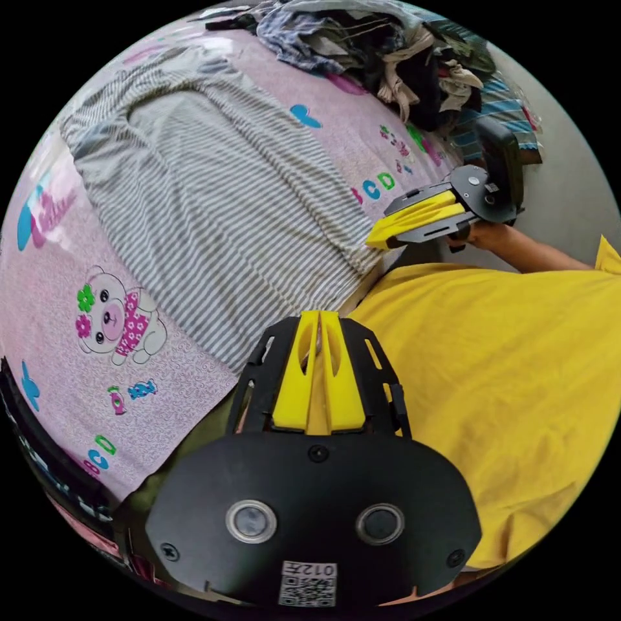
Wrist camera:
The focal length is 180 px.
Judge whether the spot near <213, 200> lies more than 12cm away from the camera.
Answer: yes
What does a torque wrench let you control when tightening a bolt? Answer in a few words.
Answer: How much torque is applied
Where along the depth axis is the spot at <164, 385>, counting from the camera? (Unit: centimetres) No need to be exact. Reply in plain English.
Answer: 20cm or so.
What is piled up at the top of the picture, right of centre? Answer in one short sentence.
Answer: It is a heap of crumpled clothes or fabric.
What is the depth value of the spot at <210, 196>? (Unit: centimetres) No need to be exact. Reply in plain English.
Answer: 19cm or so.
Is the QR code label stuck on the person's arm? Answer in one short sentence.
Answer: No, the QR code label is on the black gripper body at the bottom of the picture.
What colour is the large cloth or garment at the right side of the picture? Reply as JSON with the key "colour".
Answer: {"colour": "yellow"}
